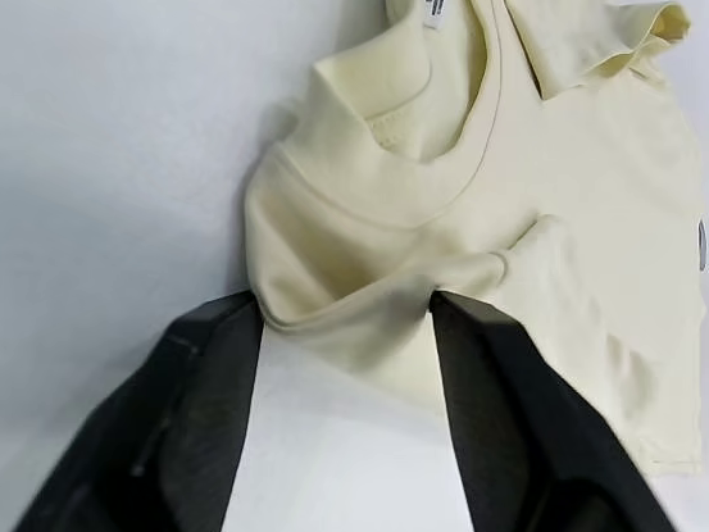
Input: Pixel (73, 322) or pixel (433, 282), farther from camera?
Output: Pixel (433, 282)
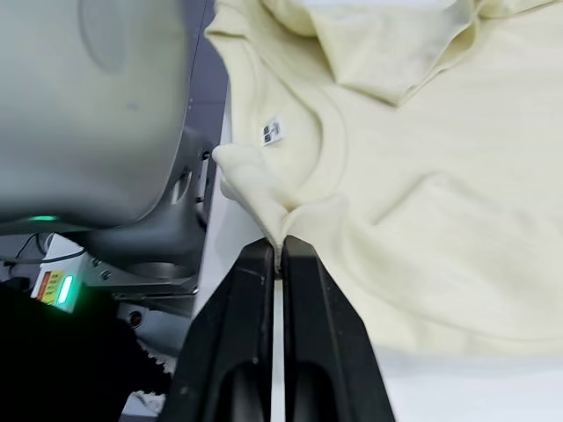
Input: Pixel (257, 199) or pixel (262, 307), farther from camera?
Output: Pixel (257, 199)
